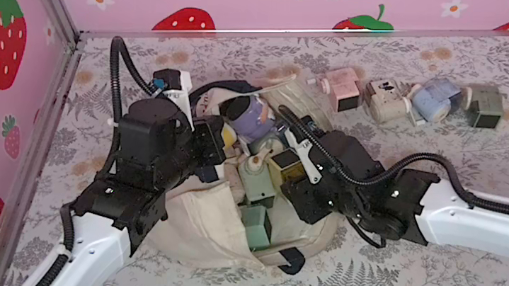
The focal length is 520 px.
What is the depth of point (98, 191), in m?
0.587
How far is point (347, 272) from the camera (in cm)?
88.1
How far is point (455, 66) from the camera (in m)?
1.177
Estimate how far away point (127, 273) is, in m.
0.881
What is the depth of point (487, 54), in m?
1.208
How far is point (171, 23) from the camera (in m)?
1.258
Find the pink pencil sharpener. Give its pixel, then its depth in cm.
(343, 81), 107.6 cm
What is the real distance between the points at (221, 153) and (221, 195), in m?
0.072
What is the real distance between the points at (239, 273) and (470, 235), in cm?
46.2
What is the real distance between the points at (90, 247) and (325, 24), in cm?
85.3
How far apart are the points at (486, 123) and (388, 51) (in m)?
0.284
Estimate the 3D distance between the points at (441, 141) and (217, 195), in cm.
51.4
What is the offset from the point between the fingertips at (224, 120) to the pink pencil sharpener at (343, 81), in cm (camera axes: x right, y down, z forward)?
21.5, -6.3, 26.0
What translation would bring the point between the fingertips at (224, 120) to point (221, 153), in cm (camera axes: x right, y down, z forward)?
0.9, 3.8, -10.1
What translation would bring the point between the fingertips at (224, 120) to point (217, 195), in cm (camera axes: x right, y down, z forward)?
-0.2, 10.4, -6.8
